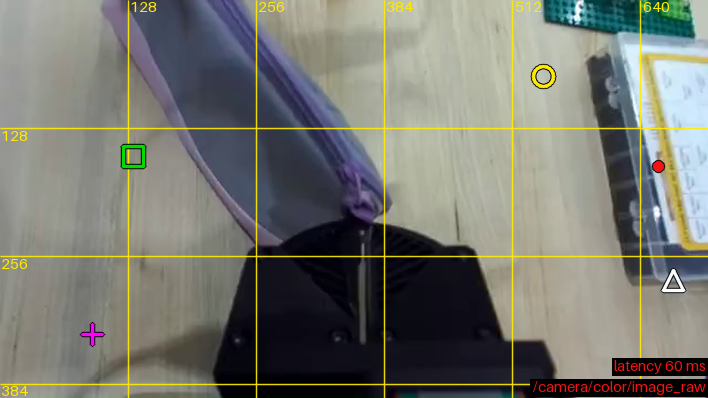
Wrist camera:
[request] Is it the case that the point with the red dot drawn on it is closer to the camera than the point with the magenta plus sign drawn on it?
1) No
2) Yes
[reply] 1
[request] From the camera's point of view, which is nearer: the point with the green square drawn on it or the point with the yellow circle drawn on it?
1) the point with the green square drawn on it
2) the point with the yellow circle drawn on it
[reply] 1
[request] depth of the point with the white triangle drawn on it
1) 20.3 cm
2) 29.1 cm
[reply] 2
